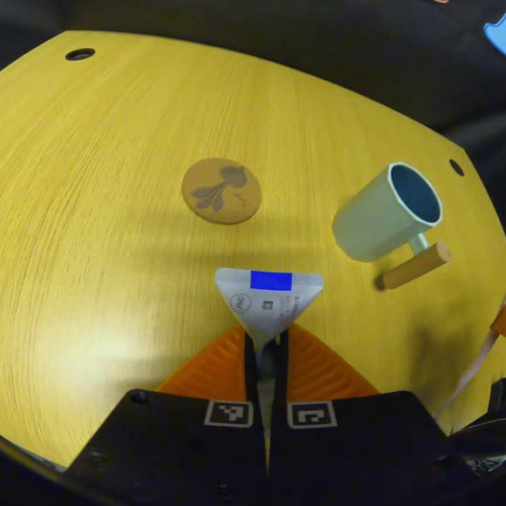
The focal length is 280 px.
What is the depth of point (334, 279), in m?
0.268
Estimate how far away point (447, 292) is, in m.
0.315
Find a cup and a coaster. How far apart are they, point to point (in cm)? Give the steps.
Cup: pixel (386, 219), depth ≈ 22.7 cm
Coaster: pixel (219, 181), depth ≈ 28.2 cm
Offset in the image plane ≈ 15.9 cm
Depth offset = 28.2 − 22.7 = 5.5 cm
Straight-line distance = √(offset in the image plane² + depth offset²) = √(15.9² + 5.5²) = 16.8 cm
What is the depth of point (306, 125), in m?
0.405
